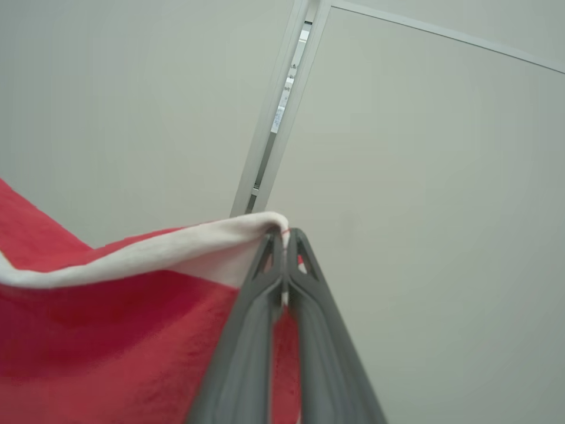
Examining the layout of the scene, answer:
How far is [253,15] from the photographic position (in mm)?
731

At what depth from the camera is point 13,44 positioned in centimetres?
79.5

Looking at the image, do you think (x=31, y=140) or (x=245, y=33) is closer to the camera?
(x=245, y=33)

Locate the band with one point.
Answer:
(283,236)

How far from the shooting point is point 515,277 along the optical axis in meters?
0.691

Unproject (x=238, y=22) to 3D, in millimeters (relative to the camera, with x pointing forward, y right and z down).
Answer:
(735, -112, -486)

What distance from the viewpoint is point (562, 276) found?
680 mm

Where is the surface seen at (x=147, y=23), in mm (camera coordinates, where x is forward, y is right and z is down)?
(757, -361, -504)

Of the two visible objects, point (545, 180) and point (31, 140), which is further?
point (31, 140)

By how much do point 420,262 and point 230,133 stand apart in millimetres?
572

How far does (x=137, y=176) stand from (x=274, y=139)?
0.390 metres

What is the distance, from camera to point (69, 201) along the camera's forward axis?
0.814 metres

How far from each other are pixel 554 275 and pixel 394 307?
1.234 ft

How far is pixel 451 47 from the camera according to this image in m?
0.697

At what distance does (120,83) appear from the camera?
775 mm

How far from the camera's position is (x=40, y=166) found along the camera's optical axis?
818 mm

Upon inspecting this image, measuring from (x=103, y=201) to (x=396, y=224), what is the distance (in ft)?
2.583
